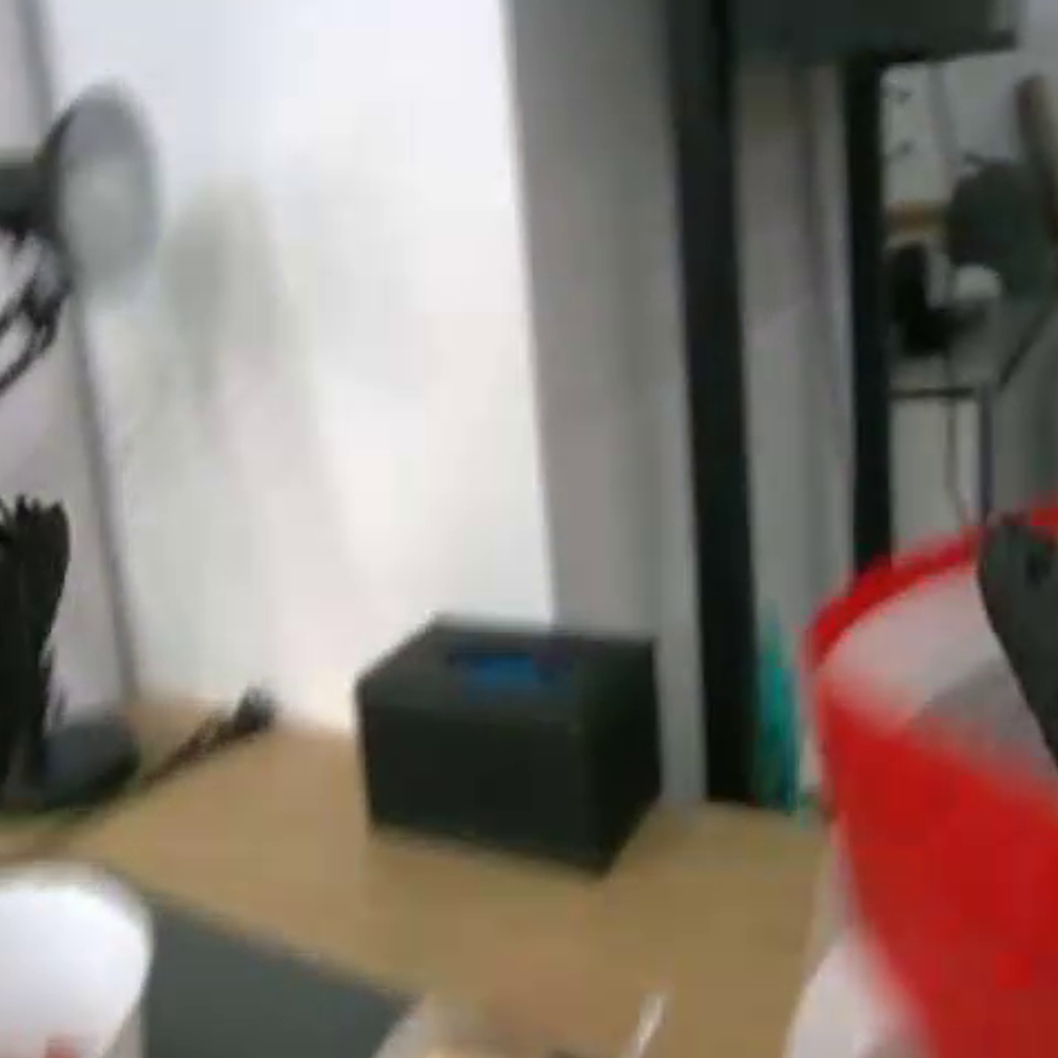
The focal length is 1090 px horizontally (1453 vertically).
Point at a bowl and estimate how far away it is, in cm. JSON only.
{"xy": [50, 947], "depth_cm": 61.5}
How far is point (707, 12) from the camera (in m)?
0.802
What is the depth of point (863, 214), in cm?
128.8
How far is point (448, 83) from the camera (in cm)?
83.3
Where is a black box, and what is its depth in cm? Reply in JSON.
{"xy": [504, 736], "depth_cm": 76.7}
